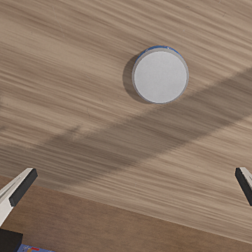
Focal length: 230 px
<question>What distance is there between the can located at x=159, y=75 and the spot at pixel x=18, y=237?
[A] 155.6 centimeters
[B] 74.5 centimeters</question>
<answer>A</answer>
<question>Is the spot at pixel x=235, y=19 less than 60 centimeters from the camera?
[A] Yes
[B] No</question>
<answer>A</answer>
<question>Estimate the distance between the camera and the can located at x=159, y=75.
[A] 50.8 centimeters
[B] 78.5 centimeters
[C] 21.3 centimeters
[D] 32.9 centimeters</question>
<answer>D</answer>
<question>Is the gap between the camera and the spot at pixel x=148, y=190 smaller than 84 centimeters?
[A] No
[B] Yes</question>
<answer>B</answer>
